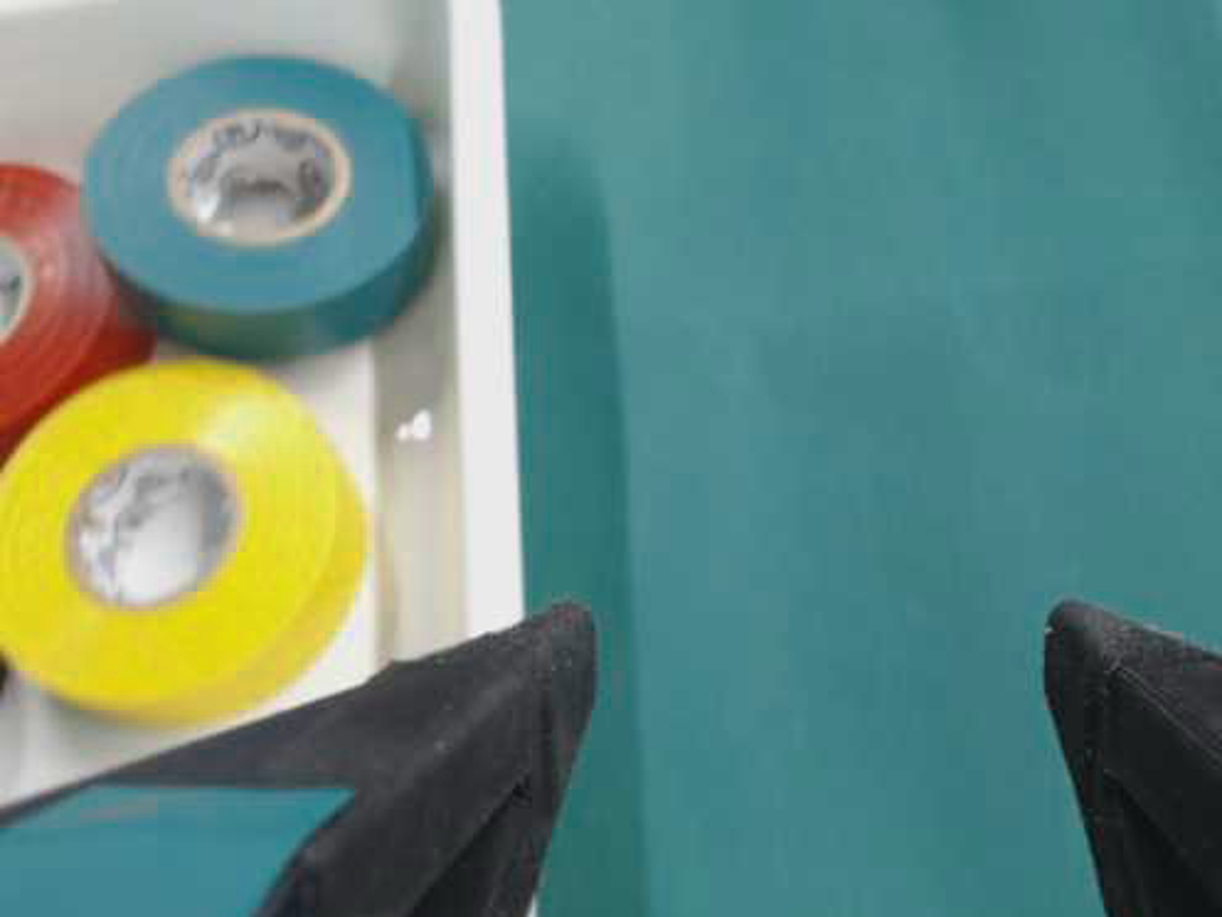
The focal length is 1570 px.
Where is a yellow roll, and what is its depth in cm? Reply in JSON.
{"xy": [274, 528], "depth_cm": 30.2}
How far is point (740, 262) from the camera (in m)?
0.34
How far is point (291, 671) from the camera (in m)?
0.31
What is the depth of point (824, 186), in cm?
34.5
